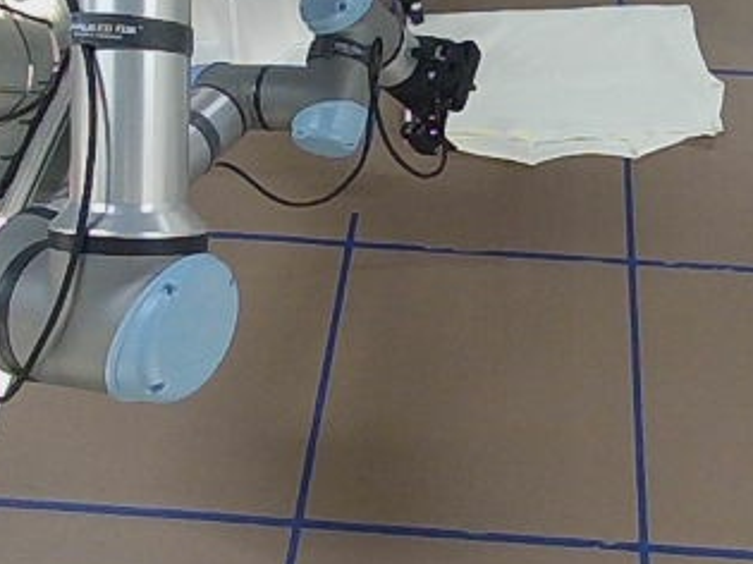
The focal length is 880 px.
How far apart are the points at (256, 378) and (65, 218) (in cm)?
50.9
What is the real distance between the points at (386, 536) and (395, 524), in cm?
1.8
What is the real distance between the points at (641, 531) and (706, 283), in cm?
37.1
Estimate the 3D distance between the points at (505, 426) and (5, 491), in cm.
59.6
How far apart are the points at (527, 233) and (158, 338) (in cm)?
71.3
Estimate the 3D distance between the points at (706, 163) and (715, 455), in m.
0.477
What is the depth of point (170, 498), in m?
1.034
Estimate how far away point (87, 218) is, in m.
0.638
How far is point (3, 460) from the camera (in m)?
1.058
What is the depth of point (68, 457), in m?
1.061
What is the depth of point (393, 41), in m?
1.023
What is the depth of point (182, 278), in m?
0.640
